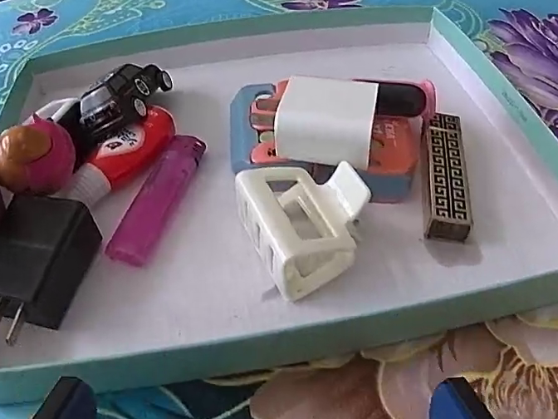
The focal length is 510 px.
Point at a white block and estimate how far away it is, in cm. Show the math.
Location: (324, 118)
Edges: (276, 114), (371, 126)
Span in pixels = √((371 − 276)² + (126 − 114)²) = 96 px
True span ≈ 4.1 cm
Distance from the camera = focal length × true span / span in pixels = 510 × 4.1 / 96 = 21.8 cm
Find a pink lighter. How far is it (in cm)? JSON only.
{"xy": [148, 215], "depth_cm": 23.5}
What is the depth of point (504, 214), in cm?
23.6
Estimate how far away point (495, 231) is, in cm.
22.9
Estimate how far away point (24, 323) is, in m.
0.207
